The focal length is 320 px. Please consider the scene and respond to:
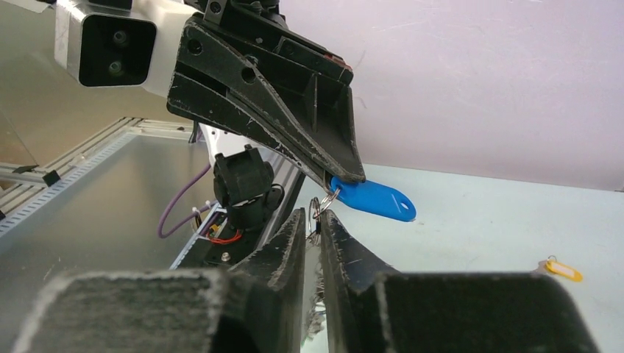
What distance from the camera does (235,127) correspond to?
0.594 feet

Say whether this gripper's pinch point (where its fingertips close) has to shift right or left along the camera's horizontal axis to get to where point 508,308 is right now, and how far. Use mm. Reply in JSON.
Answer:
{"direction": "right", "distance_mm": 21}

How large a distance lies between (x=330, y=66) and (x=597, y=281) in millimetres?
545

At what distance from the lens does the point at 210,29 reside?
165mm

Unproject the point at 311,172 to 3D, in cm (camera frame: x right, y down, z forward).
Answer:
(-0.1, -0.3, 15.9)

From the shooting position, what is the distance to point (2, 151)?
1.262 metres

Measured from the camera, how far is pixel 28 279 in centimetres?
48.8

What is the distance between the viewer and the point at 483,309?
0.032 m

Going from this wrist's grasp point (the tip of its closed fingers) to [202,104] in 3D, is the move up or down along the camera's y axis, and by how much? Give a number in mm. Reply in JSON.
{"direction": "up", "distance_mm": 59}

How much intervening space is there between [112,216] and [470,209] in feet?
2.242

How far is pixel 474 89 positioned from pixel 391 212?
61.0cm

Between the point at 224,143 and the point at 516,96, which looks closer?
the point at 224,143

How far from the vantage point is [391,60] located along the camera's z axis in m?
0.651

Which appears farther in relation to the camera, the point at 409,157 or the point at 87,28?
the point at 409,157

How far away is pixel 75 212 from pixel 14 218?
0.342 feet

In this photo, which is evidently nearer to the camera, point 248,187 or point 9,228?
point 248,187

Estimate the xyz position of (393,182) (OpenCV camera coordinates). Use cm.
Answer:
(16.7, 0.9, 67.0)

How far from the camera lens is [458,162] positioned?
749 mm

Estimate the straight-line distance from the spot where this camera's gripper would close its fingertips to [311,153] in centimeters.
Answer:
3.0

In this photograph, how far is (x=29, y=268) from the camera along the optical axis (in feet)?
1.649

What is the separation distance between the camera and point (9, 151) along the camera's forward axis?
4.169 ft

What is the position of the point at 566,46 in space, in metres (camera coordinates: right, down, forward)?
(0.454, -0.237, 0.565)

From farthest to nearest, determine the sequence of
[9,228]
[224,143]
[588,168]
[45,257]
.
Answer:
1. [588,168]
2. [9,228]
3. [45,257]
4. [224,143]

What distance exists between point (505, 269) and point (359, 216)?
0.811 feet

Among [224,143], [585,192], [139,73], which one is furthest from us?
[585,192]

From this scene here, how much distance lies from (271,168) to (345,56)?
0.316 meters

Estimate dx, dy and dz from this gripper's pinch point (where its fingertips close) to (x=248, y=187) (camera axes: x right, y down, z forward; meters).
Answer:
(-0.099, -0.003, 0.326)
